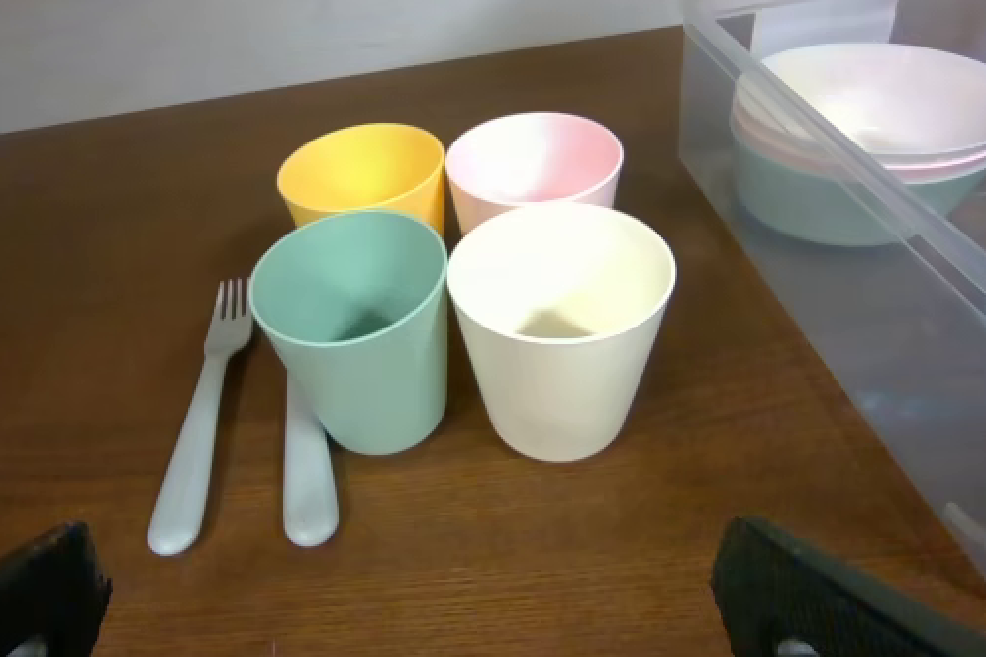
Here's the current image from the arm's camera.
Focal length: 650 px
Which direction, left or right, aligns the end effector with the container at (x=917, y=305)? right
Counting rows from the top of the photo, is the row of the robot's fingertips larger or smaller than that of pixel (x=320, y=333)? larger
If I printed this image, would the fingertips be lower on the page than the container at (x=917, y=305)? yes
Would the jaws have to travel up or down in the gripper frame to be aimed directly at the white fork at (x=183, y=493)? down
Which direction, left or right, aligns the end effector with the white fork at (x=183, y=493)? left
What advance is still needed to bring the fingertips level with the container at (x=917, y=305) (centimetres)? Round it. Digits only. 12
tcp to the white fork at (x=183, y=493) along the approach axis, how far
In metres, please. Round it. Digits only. 0.14
